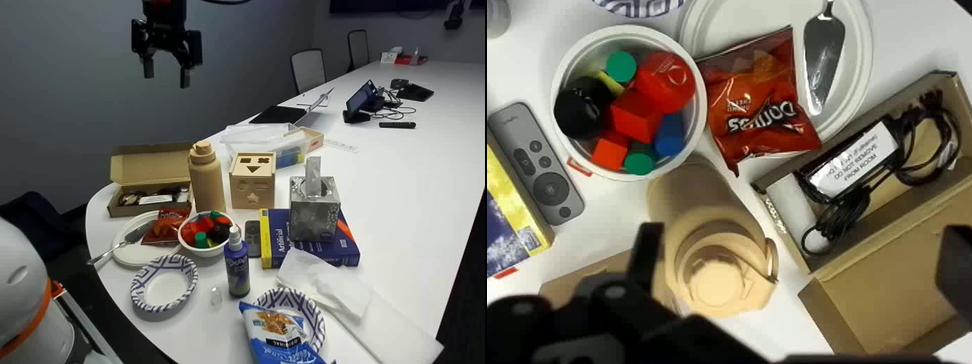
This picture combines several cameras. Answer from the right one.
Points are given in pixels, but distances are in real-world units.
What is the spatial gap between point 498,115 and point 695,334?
50.8cm

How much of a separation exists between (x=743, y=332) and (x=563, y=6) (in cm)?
44.6

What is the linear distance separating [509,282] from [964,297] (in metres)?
0.551

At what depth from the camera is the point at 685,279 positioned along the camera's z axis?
378 millimetres

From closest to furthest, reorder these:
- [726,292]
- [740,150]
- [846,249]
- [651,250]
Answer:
[651,250]
[726,292]
[740,150]
[846,249]

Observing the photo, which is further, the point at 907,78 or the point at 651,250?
the point at 907,78

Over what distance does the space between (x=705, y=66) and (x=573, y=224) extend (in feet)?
0.767

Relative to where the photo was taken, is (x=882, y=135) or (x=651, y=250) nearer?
(x=651, y=250)

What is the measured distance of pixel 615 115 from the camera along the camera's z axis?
48.5 cm

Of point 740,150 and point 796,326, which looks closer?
point 740,150

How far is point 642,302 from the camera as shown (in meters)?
0.111

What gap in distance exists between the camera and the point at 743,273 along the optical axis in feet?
1.274

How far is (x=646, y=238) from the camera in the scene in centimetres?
14.1

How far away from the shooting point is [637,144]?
51.7 cm

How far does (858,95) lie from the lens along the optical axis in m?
0.586

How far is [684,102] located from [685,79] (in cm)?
2.3

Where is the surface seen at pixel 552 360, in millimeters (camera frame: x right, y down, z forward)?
(-37, 38, 106)

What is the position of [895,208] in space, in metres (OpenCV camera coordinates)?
(0.200, 0.031, 0.632)

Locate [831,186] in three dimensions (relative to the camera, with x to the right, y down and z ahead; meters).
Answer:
(0.115, 0.005, 0.587)

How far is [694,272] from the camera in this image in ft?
1.229

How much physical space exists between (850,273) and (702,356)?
1.792ft

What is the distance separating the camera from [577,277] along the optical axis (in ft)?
1.929

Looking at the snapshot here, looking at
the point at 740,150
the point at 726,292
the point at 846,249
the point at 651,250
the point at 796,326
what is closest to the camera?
the point at 651,250
